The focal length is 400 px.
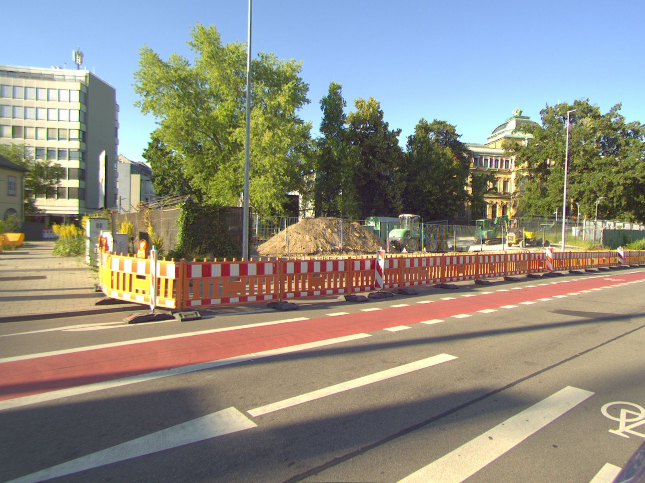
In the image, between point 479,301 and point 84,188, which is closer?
point 479,301

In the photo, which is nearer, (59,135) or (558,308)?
(558,308)

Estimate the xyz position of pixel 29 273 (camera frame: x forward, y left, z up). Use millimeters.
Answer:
(13149, 9281, -989)

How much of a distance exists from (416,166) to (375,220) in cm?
1267

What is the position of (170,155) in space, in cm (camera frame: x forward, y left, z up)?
(4773, 1781, 979)

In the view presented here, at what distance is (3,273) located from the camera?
13.1 m

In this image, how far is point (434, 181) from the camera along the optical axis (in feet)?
160

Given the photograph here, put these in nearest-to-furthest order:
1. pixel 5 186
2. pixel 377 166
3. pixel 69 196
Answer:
pixel 377 166
pixel 5 186
pixel 69 196

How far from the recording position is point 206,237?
14.2 metres

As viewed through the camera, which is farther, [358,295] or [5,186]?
[5,186]

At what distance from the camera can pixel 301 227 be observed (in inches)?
913

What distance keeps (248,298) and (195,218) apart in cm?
610

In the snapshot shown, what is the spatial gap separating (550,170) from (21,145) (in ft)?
287

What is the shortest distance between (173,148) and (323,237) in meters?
30.7

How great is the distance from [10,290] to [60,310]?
3.08 m

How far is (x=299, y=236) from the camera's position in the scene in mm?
22252

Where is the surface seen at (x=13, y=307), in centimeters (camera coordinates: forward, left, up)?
(825, 613, -127)

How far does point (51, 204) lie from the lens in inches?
2763

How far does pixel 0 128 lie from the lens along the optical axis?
226ft

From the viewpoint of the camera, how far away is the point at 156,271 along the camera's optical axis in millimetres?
8381

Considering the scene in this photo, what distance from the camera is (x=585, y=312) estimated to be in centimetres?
834

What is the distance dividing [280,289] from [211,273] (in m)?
3.06

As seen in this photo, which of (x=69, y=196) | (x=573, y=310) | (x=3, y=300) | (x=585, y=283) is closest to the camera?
(x=573, y=310)
